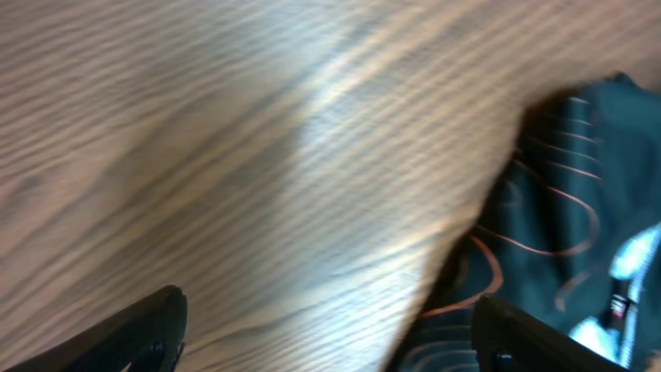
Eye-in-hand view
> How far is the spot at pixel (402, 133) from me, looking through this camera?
18.8 cm
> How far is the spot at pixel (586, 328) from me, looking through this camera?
18.4 cm
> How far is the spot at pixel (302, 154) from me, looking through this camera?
18.1 cm
